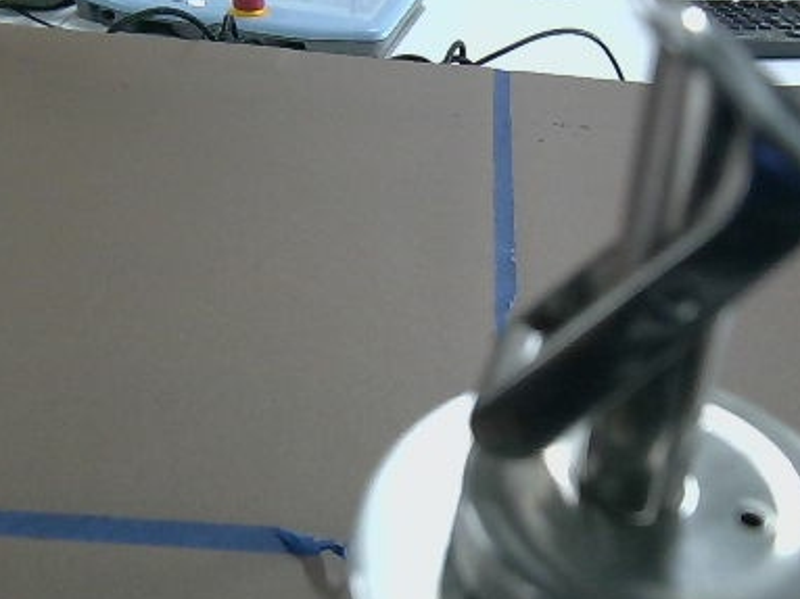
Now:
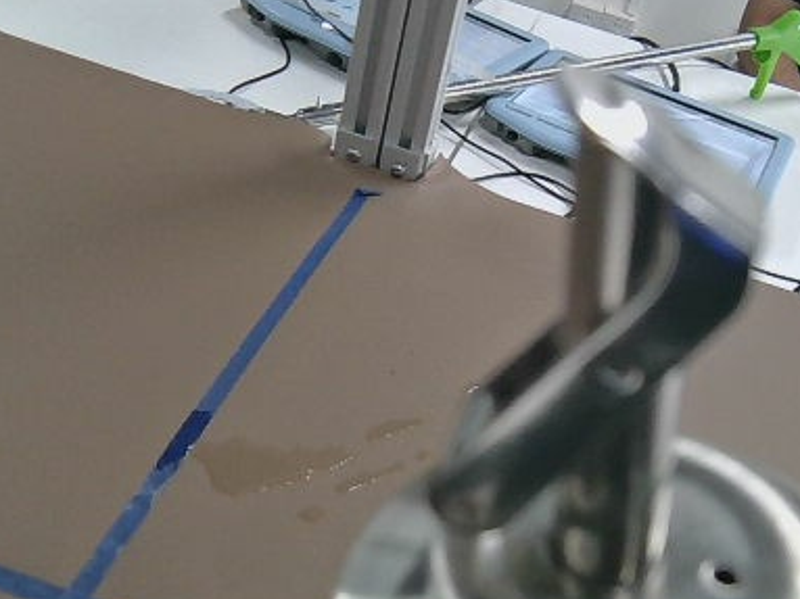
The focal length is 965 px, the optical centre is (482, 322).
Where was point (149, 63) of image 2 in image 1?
out of view
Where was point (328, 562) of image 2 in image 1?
out of view
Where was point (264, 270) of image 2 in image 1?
out of view
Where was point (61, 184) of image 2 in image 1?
out of view
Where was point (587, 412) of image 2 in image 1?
moved
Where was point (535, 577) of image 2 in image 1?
moved
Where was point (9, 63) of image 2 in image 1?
out of view
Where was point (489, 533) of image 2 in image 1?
moved
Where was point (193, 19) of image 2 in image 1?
out of view
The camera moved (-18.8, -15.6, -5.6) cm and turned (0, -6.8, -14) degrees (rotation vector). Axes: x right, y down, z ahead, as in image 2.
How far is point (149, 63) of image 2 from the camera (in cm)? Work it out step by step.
Same point in image 1: out of view, so can't triangulate
Estimated depth ≈ 95.0 cm
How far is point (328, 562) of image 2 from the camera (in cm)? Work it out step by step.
Same point in image 1: out of view, so can't triangulate
Estimated depth ≈ 41.2 cm
